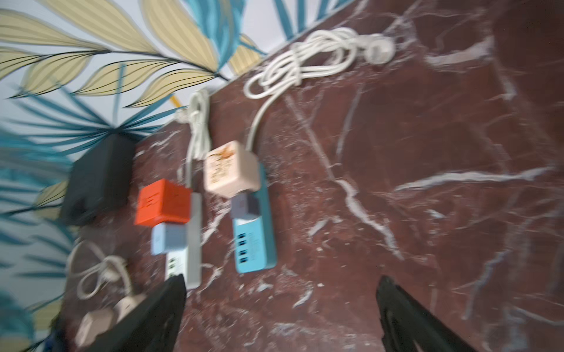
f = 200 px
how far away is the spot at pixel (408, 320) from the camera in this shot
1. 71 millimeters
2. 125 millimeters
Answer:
1
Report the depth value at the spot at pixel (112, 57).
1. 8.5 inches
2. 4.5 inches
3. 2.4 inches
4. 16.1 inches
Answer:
4
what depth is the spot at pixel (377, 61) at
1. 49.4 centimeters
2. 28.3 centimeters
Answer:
2
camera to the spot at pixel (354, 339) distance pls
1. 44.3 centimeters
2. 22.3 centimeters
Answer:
2
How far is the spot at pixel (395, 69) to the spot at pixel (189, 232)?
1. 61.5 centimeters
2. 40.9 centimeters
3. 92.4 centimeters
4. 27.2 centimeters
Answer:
2
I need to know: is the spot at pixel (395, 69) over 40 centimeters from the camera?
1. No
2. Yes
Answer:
1
